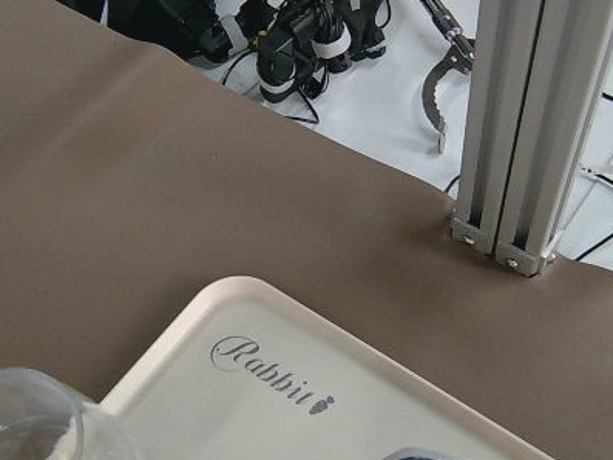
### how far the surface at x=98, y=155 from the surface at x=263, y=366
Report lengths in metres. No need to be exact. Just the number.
0.24

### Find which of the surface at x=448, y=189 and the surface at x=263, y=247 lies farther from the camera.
surface at x=448, y=189

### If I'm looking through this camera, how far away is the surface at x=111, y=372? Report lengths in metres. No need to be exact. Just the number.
0.47

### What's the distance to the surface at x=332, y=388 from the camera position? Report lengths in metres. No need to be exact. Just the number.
0.45

